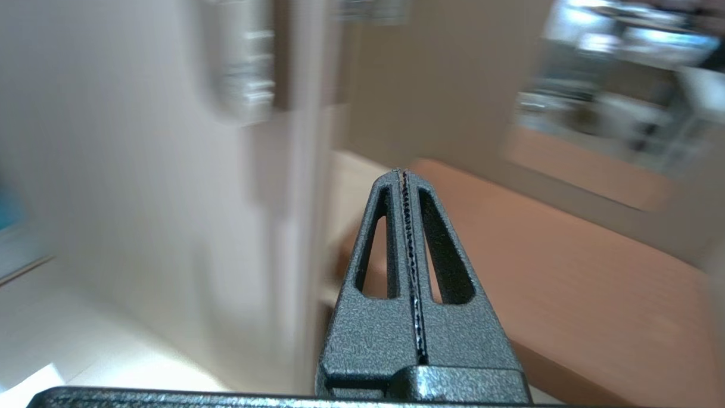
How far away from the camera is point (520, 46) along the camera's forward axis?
31.72 inches

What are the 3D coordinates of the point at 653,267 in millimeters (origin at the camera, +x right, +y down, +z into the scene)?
(615, 133, 800)

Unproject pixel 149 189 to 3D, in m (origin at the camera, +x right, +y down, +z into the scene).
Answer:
(-0.371, -0.025, 0.672)

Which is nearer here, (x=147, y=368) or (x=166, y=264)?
(x=166, y=264)

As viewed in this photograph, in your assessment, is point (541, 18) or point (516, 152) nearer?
point (541, 18)

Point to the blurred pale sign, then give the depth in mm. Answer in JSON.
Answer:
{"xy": [242, 53], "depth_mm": 346}

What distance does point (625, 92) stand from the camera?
75.6 cm

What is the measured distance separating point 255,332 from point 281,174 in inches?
15.85

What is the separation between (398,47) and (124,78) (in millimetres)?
616

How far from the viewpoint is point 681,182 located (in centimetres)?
78.4

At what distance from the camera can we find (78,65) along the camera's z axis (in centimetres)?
58.8

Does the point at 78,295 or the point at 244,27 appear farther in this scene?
the point at 78,295

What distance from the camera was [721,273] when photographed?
0.765 metres

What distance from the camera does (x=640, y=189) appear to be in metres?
0.834

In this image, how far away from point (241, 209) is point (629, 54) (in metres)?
0.762

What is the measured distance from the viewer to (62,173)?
0.816 m

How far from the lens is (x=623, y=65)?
73.6 cm

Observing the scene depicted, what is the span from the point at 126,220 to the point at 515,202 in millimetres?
857
